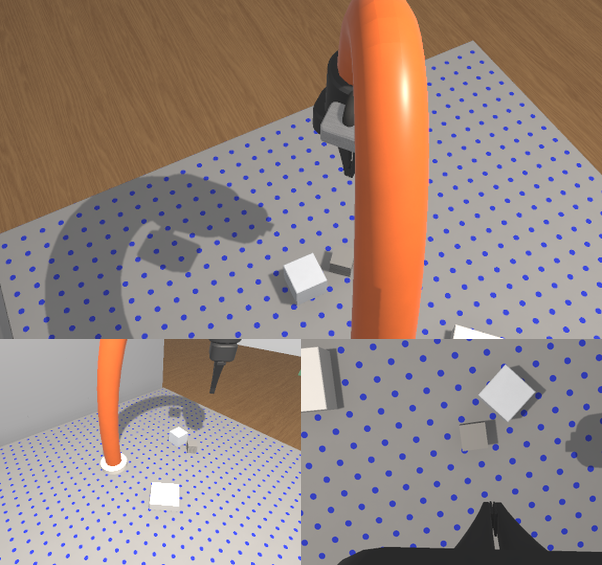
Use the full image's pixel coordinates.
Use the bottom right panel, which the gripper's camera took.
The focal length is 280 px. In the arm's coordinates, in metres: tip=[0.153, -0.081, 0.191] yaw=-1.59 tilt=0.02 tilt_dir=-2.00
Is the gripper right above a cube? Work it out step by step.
Cube: pixel (473, 436)
Where the gripper would land: (479, 453)
Gap right in the picture ~ -0.009 m
Gap up in the picture ~ 0.026 m
Picture right, in the arm's axes = (cos(yaw), sin(yaw)) = (cos(-1.59), sin(-1.59)) = (-0.019, -1.000)
Picture up, in the arm's axes = (-sin(yaw), cos(yaw)) = (1.000, -0.019)
Move = gap right * picture right + gap up * picture up = -0.009 * (-0.019, -1.000) + 0.026 * (1.000, -0.019) = (0.026, 0.009) m
Target = tip + move = (0.153, -0.081) + (0.026, 0.009) = (0.179, -0.072) m
Length of the move = sqrt(0.026**2 + 0.009**2) = 0.028 m
Lined up (within 0.02 m)? 0.028 >= 0.02, so no
